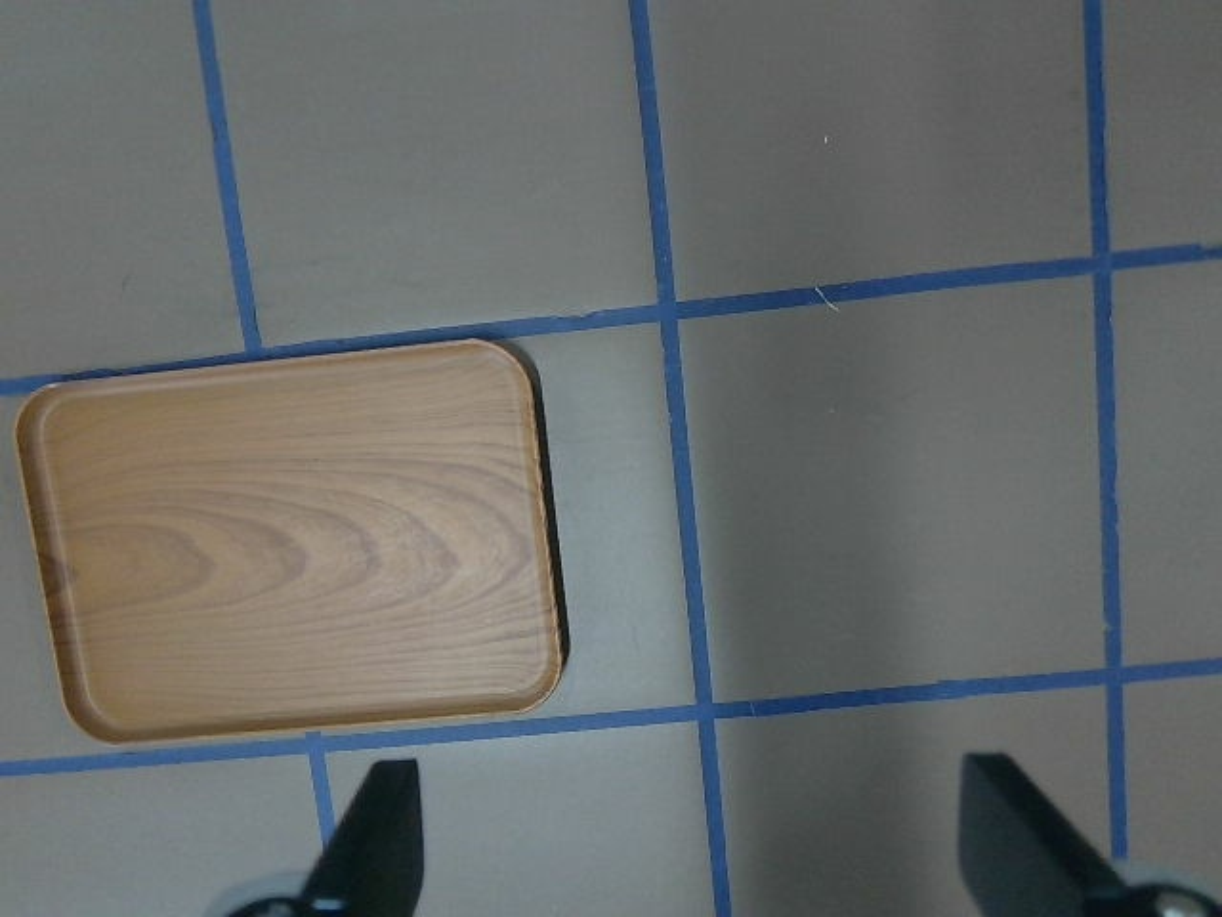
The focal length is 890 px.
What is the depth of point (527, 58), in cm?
49.2
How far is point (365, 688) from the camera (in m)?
0.54
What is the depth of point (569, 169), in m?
0.50
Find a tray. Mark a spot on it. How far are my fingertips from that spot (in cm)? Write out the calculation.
Where the fingertips would meet: at (684, 779), depth ≈ 16.0 cm
Tray: at (285, 545), depth ≈ 53.2 cm
Ahead = object depth - fingertip depth = 53.2 - 16.0 = 37.2 cm
Right of the fingertips ≈ -21.1 cm
Down from the fingertips ≈ -0.7 cm
Straight-line distance = √(ahead² + right² + down²) = √(37.2² + (-21.1)² + (-0.7)²) = 42.8 cm
